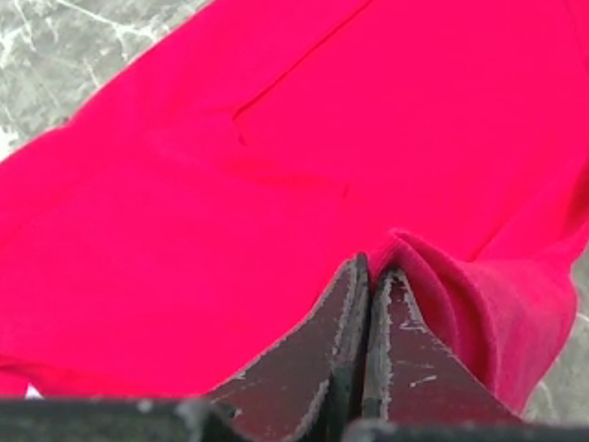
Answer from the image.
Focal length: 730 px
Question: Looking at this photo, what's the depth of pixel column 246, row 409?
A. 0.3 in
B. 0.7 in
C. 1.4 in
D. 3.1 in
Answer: D

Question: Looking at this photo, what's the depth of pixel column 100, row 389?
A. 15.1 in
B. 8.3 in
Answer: A

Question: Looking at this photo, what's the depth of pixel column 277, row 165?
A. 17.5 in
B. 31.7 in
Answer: A

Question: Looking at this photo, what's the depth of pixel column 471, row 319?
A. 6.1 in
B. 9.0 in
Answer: A

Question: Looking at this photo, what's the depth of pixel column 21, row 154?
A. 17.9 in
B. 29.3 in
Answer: A

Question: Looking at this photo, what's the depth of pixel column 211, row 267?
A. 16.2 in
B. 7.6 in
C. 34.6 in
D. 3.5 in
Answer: A

